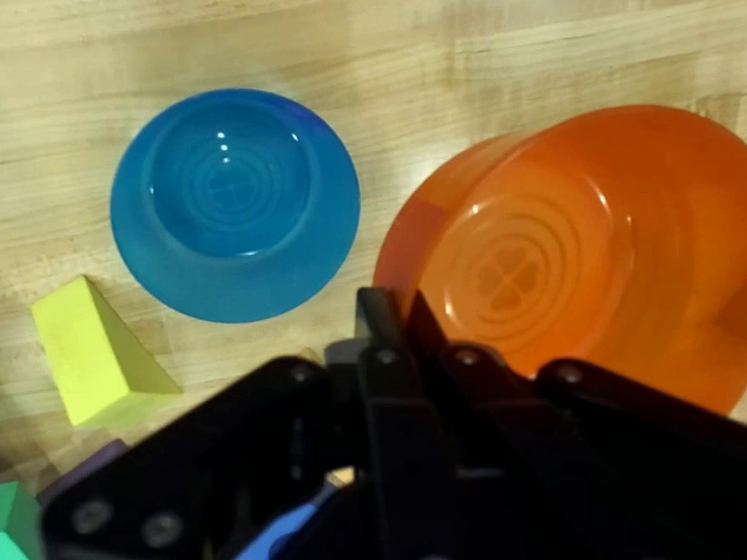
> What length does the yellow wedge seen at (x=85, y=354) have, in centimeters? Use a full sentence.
The longest visible dimension of the yellow wedge seen at (x=85, y=354) is 9.3 centimetres.
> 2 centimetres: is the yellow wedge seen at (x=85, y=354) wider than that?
yes
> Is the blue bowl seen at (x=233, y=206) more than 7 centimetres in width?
yes
